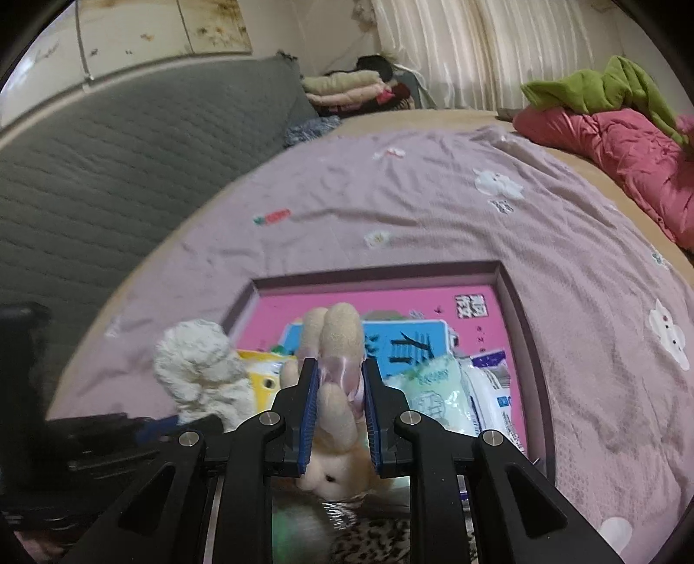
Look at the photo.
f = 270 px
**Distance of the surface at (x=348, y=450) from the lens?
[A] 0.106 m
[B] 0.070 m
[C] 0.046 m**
A

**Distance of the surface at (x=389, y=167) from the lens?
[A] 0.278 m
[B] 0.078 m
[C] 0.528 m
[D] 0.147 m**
C

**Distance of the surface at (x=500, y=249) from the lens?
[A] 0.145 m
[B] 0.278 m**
B

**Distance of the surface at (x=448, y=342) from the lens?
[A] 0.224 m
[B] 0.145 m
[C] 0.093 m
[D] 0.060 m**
A

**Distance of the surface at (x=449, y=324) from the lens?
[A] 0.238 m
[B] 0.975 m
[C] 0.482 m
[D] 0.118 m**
A

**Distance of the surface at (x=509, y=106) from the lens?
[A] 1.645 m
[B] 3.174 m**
A

